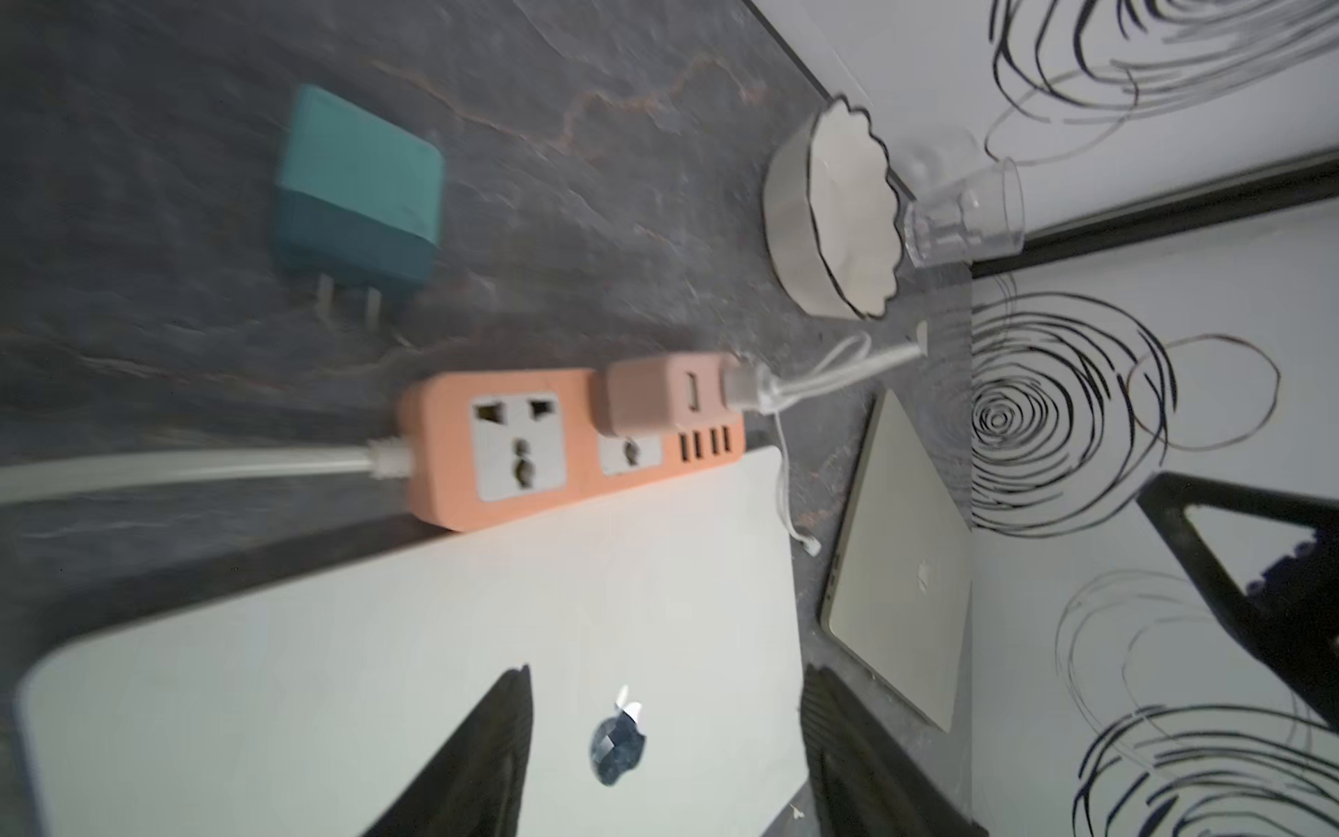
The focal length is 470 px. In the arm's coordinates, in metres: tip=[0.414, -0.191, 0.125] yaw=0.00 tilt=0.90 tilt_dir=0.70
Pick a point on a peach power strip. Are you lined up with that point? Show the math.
Peach power strip: at (513, 455)
Going straight down, the gripper lands at: (467, 586)
Error right in the picture ≈ 0.008 m
Error up in the picture ≈ 0.045 m
Picture right, in the arm's axes = (cos(yaw), sin(yaw)) = (cos(0.00), sin(0.00)) = (1.000, 0.000)
Picture up, in the arm's axes = (-sin(yaw), cos(yaw)) = (0.000, 1.000)
Move = error right × picture right + error up × picture up = 0.008 × (1.000, 0.000) + 0.045 × (0.000, 1.000) = (0.008, 0.045) m
Goal = tip + move = (0.414, -0.191) + (0.008, 0.045) = (0.422, -0.146) m
Distance to move = √(0.008² + 0.045²) = 0.046 m
Lined up (within 0.02 m)? 0.046 ≥ 0.02, so no
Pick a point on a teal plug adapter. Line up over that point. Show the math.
Teal plug adapter: at (360, 172)
Going straight down, the gripper lands at: (467, 586)
Error right in the picture ≈ -0.040 m
Error up in the picture ≈ 0.124 m
Picture right, in the arm's axes = (cos(yaw), sin(yaw)) = (cos(0.00), sin(0.00)) = (1.000, 0.000)
Picture up, in the arm's axes = (-sin(yaw), cos(yaw)) = (0.000, 1.000)
Move = error right × picture right + error up × picture up = -0.040 × (1.000, 0.000) + 0.124 × (0.000, 1.000) = (-0.040, 0.124) m
Goal = tip + move = (0.414, -0.191) + (-0.040, 0.124) = (0.374, -0.067) m
Distance to move = √((-0.040)² + 0.124²) = 0.130 m
Lined up already (within 0.02 m)? 0.130 ≥ 0.02, so no
